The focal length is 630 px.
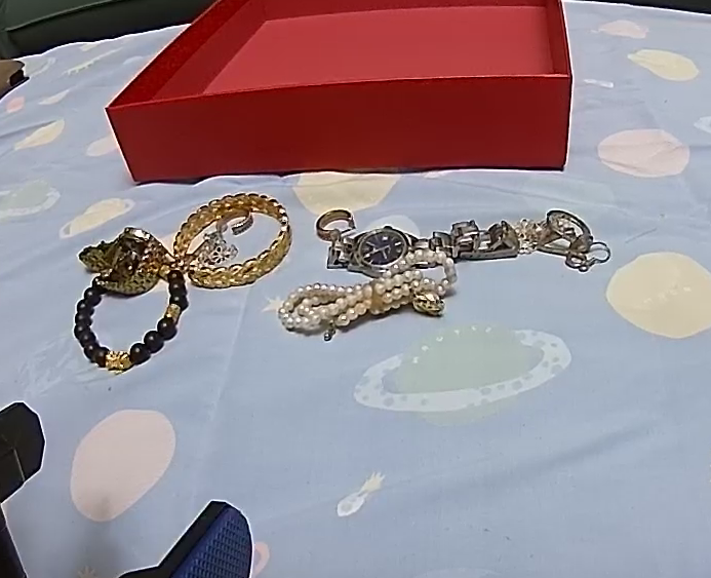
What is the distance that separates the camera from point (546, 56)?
381mm

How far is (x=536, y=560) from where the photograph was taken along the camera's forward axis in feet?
0.53

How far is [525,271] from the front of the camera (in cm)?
24.6

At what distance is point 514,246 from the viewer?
0.831 feet

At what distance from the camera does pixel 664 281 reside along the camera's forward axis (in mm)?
228

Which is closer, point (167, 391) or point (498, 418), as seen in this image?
point (498, 418)

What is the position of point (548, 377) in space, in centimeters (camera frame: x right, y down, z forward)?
(6.6, 3.0, 20.8)

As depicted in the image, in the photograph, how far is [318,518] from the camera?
7.35 inches

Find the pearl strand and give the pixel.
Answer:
(364, 302)

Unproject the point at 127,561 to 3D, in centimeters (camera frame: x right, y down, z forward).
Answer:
(-7.9, 8.6, 18.6)

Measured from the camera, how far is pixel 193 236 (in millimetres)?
304

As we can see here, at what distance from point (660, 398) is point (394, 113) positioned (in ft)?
0.57

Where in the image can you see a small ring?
(334,224)

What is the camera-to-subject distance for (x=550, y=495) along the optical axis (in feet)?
0.58

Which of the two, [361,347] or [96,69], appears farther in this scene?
[96,69]

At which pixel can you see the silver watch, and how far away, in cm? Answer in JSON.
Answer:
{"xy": [389, 247], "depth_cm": 26.4}

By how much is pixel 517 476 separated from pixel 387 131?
0.580 feet

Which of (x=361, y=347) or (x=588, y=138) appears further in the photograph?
(x=588, y=138)

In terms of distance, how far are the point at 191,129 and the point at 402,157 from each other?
111mm

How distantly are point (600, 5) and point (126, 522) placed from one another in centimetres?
47.5
